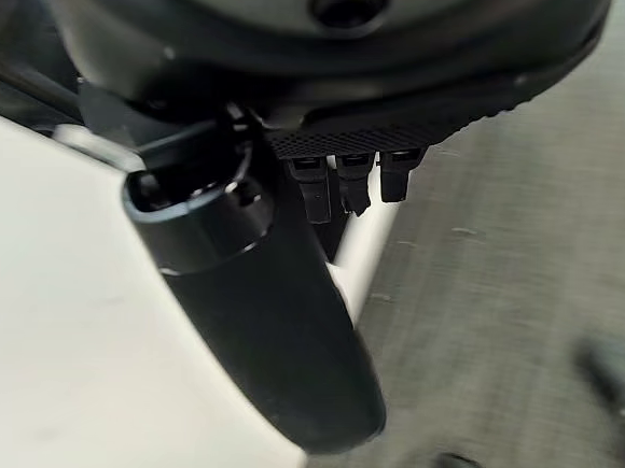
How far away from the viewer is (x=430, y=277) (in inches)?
23.21

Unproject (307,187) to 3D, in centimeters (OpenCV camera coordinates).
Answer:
(-0.2, -1.9, 13.3)

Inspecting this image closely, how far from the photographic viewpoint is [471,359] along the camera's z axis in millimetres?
514

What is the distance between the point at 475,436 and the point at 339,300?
1.785 feet

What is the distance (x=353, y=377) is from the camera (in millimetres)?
85

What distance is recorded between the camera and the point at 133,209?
0.061 metres

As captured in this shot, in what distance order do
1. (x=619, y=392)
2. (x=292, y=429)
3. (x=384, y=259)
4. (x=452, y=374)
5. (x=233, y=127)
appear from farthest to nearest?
1. (x=384, y=259)
2. (x=452, y=374)
3. (x=619, y=392)
4. (x=292, y=429)
5. (x=233, y=127)

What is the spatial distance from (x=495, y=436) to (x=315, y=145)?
0.564 m

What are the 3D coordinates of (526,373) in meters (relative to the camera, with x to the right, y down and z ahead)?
(0.309, 0.203, 0.468)

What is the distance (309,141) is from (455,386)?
1.845 ft

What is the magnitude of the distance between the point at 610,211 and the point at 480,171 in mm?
204

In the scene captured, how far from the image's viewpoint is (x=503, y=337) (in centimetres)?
50.0

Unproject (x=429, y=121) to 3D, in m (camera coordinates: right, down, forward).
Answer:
(0.023, -0.022, 0.063)

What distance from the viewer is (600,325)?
438mm

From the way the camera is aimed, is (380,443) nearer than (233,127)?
No

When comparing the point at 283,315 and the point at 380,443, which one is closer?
the point at 283,315

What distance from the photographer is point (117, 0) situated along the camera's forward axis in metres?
0.041

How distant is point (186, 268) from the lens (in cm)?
6.3

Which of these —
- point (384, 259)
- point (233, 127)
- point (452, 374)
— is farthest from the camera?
point (384, 259)

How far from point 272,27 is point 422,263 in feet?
1.991

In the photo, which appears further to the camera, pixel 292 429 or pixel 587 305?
pixel 587 305

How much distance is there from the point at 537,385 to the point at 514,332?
0.074 m

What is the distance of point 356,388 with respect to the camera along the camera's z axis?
0.087m
